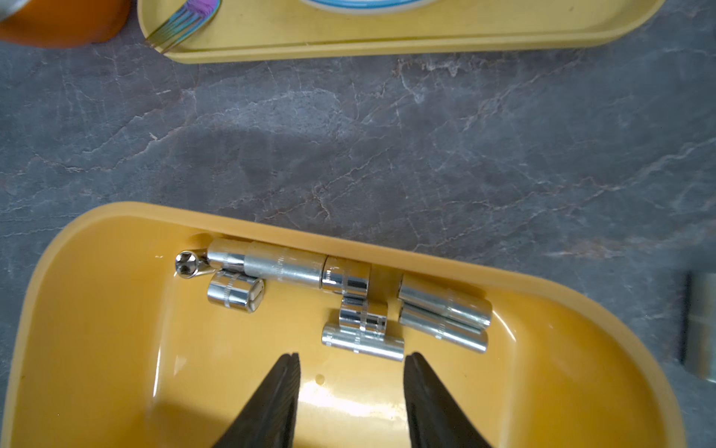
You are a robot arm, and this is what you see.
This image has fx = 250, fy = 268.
The gap from the gripper tips to the chrome socket @ x=418, y=319 is around 2.1 inches.
Moving straight along its axis, the tool tip reaches the level of the fork after 5.7 inches.
To line the gripper up with the fork, it needs to move 4.5 inches left.
